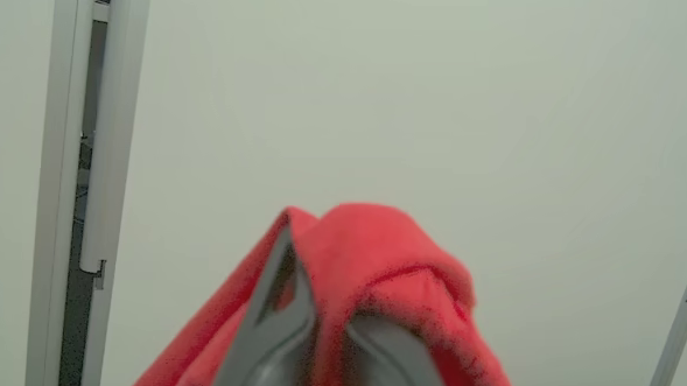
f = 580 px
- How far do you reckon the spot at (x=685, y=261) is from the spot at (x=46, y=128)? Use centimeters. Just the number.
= 103.1
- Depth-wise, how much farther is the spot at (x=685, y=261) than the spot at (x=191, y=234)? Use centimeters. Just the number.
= 41.6
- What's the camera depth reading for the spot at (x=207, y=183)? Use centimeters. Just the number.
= 58.9
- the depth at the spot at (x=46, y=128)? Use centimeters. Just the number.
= 51.2
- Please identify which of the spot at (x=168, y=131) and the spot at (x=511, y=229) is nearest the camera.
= spot at (x=168, y=131)
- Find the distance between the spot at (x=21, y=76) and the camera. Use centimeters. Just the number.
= 49.0
